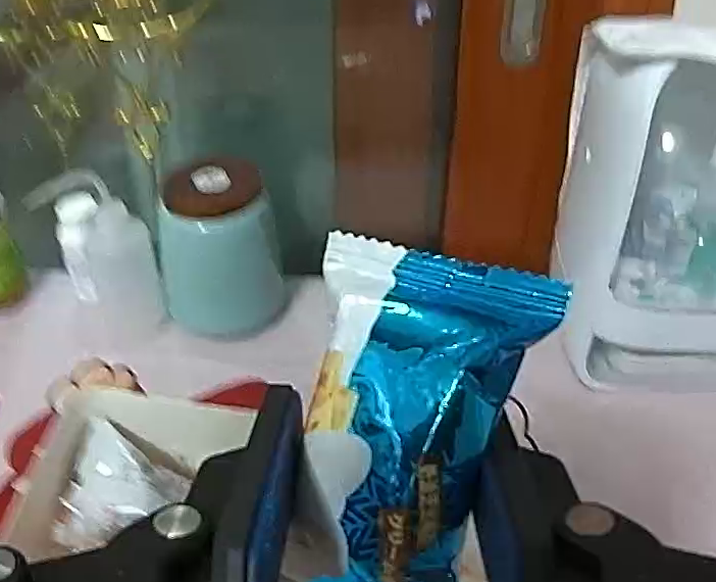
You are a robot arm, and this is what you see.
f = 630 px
Pixel (106, 284) is at a depth of 20.6 in.
A straight line from pixel (528, 46) to pixel (80, 272) would be 18.3 in long.
The z-distance from the camera to pixel (528, 46) is 19.7 in.
Pixel (138, 330) is at a depth of 21.7 in.
The depth of pixel (164, 132) is 22.4 in.
From where the picture was taken, pixel (714, 203) is about 16.1 in away.
